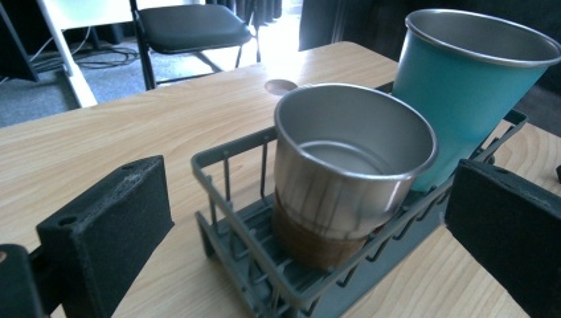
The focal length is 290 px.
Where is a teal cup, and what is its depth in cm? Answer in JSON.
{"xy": [475, 58], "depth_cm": 14.4}
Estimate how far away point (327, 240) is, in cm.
14.6
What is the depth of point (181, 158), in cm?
29.7
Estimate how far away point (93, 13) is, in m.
1.426
